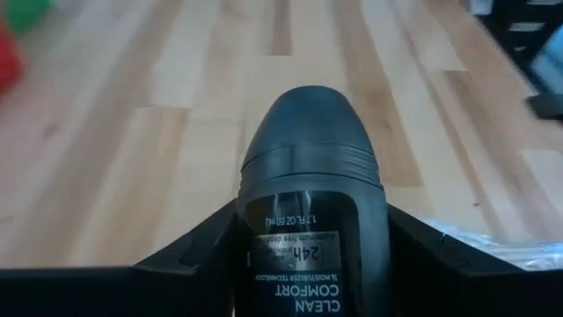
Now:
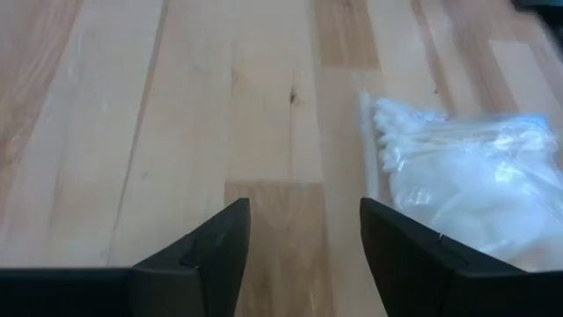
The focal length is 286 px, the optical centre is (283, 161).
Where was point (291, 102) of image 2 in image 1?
hidden
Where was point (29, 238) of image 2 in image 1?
out of view
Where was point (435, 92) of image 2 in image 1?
[476, 205]
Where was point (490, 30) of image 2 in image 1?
[518, 140]
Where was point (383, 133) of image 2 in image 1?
hidden
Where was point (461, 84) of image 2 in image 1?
[500, 196]
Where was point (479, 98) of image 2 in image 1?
[520, 208]
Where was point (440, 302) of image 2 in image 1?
on the gripper
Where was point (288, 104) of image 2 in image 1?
hidden
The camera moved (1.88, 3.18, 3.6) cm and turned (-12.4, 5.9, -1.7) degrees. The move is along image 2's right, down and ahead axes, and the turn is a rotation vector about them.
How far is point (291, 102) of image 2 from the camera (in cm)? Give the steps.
Same point in image 1: hidden, so can't triangulate
Estimated depth ≈ 15.4 cm
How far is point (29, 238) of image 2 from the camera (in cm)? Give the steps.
Same point in image 1: out of view, so can't triangulate
Estimated depth ≈ 11.0 cm
